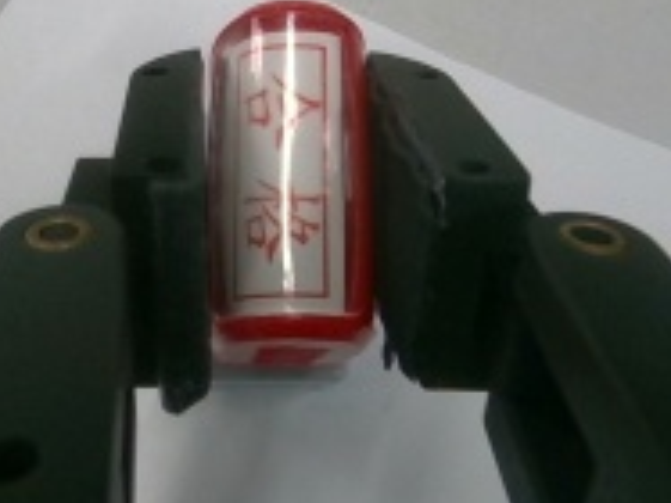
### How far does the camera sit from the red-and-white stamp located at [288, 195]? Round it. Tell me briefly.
The range from the camera to the red-and-white stamp located at [288, 195] is 10 cm.

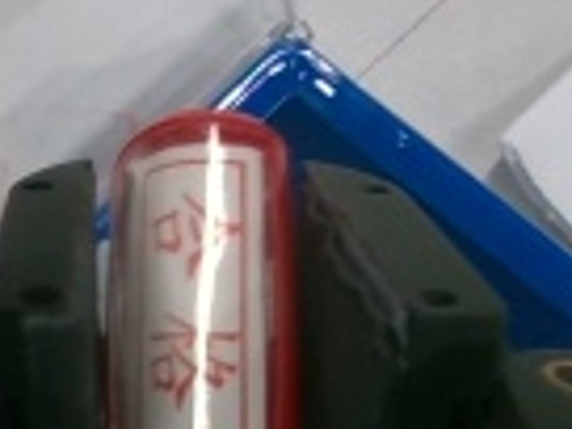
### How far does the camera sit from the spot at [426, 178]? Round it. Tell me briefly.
The range from the camera to the spot at [426, 178] is 16 cm.

